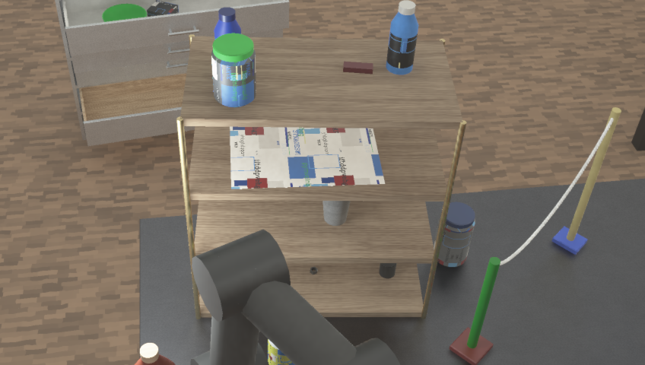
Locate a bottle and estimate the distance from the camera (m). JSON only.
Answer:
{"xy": [402, 39], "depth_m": 1.517}

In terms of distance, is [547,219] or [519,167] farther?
[519,167]

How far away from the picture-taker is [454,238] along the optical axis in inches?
74.42

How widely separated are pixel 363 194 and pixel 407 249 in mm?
211

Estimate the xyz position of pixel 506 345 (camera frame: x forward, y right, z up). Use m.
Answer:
(1.804, 0.401, -0.355)

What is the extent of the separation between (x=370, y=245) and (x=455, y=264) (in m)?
0.309

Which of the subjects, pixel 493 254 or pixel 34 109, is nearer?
pixel 493 254

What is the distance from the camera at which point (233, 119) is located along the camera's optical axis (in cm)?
145.1

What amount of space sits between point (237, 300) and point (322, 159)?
494 mm

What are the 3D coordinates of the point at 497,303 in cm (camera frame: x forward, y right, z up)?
(189.0, 39.8, -27.5)

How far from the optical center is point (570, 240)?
2022 millimetres

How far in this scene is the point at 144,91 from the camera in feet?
10.619

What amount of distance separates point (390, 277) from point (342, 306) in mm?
141

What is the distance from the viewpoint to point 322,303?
1.845 m

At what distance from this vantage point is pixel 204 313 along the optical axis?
1.815m

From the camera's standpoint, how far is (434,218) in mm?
2080

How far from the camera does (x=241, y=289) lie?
1.230m

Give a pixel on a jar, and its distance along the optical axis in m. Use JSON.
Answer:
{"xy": [456, 234], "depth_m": 1.881}

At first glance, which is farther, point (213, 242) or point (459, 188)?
point (459, 188)
